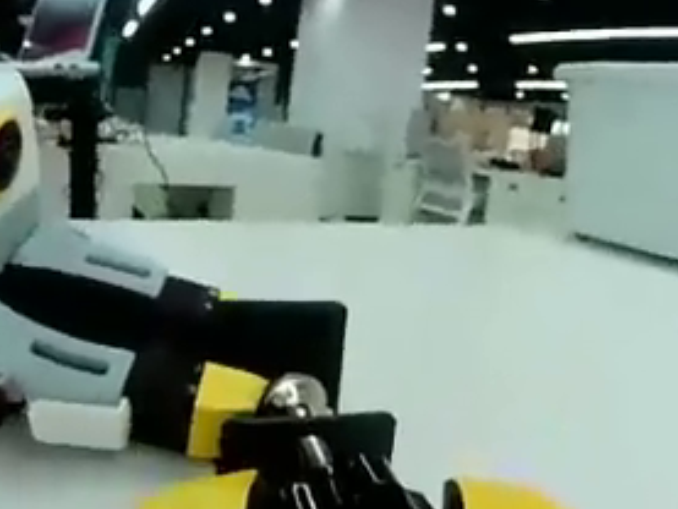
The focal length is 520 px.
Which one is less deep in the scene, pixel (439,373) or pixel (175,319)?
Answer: I'd say pixel (175,319).
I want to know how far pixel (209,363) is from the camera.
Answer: 15.7 centimetres from the camera.
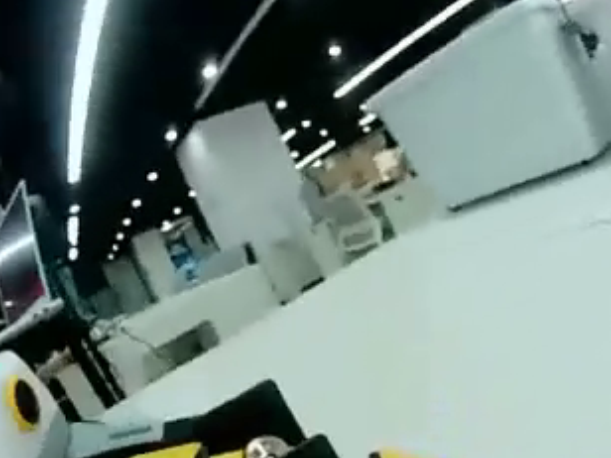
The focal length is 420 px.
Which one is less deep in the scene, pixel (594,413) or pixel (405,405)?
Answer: I'd say pixel (594,413).
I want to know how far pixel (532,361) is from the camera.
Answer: 19.3 centimetres from the camera.
